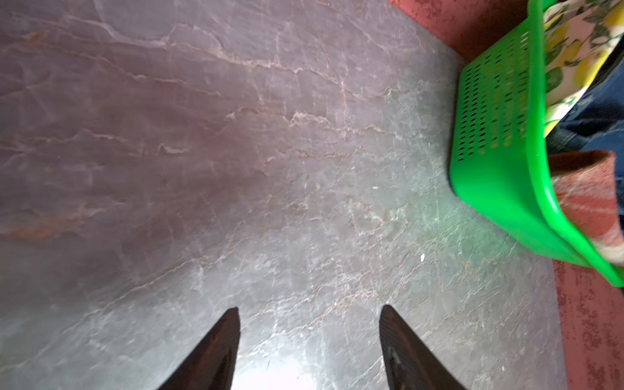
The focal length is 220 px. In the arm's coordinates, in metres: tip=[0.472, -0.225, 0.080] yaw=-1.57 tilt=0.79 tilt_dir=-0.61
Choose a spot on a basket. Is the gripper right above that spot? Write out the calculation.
Basket: pixel (499, 174)
Where the gripper would land: (258, 286)
Offset right in the image ~ 0.240 m
Offset up in the image ~ 0.090 m
Image right, in the arm's axes = (cos(yaw), sin(yaw)) = (cos(-1.57), sin(-1.57)) = (0.001, -1.000)
Image up, in the arm's axes = (-sin(yaw), cos(yaw)) = (1.000, 0.001)
Move = offset right * image right + offset up * image up = 0.240 * (0.001, -1.000) + 0.090 * (1.000, 0.001) = (0.090, -0.240) m
Goal = tip + move = (0.472, -0.225) + (0.090, -0.240) = (0.562, -0.465) m
Distance to move = sqrt(0.090**2 + (-0.240)**2) = 0.256 m
Lined up (within 0.02 m)? 0.256 >= 0.02, so no
